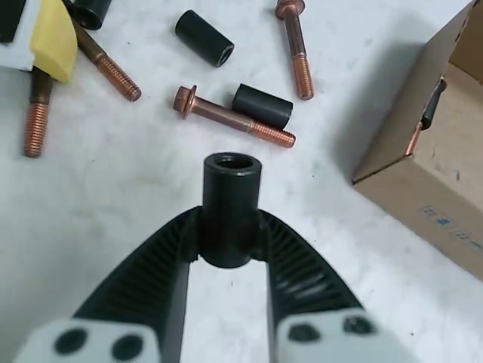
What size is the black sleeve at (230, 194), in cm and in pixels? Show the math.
Actual size ≈ 4.2 cm
Opposite edges: (227, 268), (233, 153)
Apparent size = sqrt((233 - 227)^2 + (268 - 153)^2) = 115 px
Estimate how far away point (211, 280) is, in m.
0.17
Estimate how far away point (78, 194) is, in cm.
16.9
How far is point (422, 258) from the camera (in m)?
0.20
